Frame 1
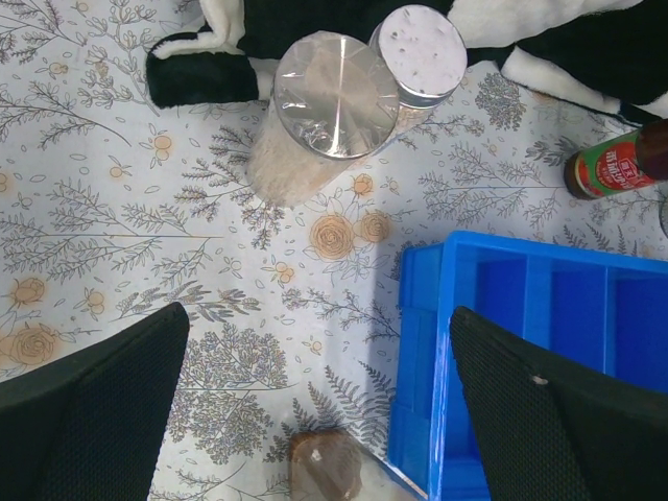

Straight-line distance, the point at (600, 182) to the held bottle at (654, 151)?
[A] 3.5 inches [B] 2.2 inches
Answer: [B] 2.2 inches
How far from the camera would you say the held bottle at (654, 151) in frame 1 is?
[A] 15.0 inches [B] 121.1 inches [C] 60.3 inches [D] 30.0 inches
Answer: [A] 15.0 inches
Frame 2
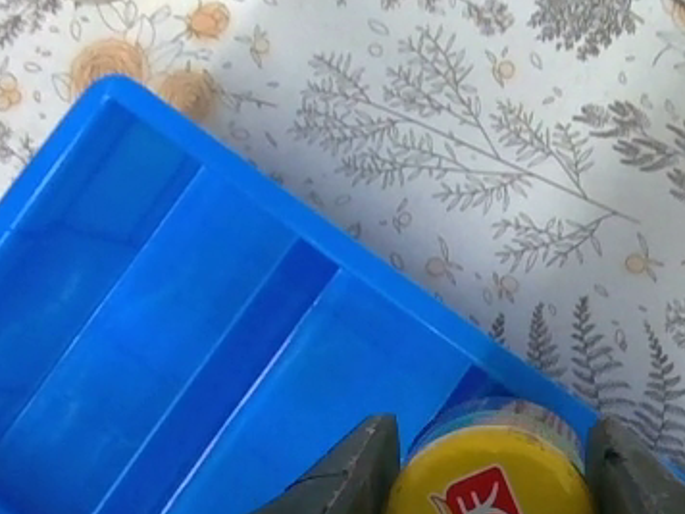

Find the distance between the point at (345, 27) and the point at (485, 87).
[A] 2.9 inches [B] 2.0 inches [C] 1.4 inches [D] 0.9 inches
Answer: [A] 2.9 inches
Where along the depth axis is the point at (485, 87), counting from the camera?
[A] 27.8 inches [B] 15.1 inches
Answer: [B] 15.1 inches
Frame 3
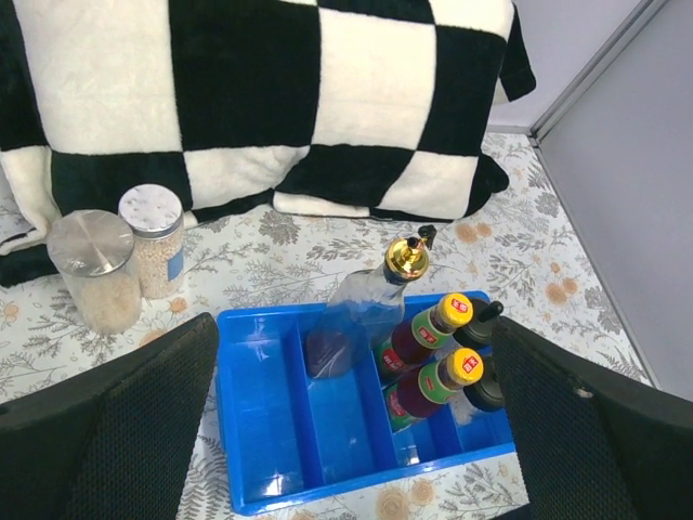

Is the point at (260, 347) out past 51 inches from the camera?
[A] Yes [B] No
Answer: [B] No
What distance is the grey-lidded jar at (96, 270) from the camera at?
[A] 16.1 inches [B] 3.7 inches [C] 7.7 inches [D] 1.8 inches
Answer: [A] 16.1 inches
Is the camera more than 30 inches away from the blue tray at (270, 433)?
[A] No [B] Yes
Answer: [A] No
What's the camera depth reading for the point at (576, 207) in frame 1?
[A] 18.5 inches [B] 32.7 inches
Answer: [A] 18.5 inches
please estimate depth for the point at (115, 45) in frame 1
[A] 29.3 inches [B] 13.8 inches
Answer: [B] 13.8 inches
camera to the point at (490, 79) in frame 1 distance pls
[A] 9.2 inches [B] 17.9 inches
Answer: [B] 17.9 inches
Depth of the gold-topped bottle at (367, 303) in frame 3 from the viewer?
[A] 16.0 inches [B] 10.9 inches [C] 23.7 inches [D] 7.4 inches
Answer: [A] 16.0 inches
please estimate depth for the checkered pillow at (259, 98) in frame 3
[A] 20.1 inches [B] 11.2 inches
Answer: [A] 20.1 inches
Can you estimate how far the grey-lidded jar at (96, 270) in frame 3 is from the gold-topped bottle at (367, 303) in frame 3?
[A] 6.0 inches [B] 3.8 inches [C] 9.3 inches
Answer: [C] 9.3 inches
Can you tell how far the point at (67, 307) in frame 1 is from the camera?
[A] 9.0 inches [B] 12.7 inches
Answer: [B] 12.7 inches
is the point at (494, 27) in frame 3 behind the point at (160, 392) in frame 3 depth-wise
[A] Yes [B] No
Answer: [A] Yes
